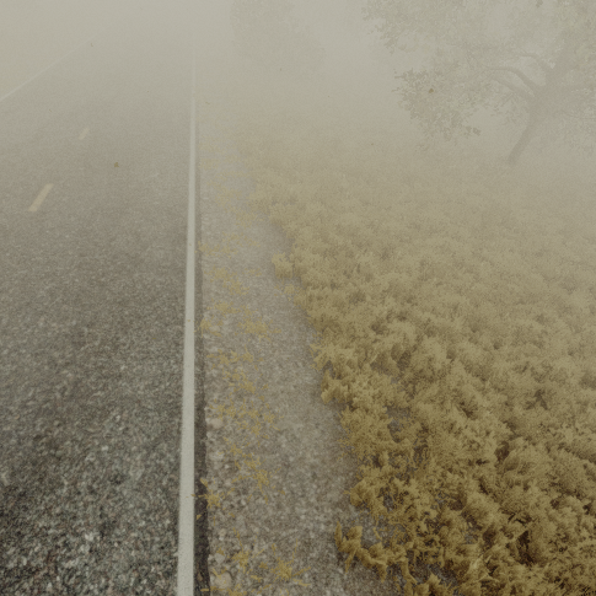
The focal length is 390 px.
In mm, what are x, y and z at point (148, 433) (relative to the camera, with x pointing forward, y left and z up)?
(5686, 2097, -1867)

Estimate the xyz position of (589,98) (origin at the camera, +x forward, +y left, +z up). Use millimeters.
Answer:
(16702, -12908, 8852)

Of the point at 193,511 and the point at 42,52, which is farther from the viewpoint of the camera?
the point at 42,52

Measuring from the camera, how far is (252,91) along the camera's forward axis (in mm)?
20463

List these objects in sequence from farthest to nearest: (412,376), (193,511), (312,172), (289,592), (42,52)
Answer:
(42,52), (312,172), (412,376), (193,511), (289,592)

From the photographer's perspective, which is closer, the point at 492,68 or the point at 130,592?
the point at 130,592

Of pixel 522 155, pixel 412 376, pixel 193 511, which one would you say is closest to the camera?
pixel 193 511

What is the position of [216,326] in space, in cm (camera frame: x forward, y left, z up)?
(768, 156, -52)

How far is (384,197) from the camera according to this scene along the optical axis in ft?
43.3

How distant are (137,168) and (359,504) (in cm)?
1094

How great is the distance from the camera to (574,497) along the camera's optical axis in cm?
604

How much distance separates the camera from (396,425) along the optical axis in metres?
6.70

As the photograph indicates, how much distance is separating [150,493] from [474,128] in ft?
55.6

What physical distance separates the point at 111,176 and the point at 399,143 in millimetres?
13805

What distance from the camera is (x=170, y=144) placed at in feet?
45.7

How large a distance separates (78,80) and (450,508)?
22.3 metres

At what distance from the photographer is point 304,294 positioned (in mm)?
8839

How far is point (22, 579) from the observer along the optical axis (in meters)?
4.26

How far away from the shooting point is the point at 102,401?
5.90 meters

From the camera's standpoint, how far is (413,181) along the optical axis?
587 inches

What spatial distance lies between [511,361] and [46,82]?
21411mm

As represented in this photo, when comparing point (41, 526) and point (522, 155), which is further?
point (522, 155)
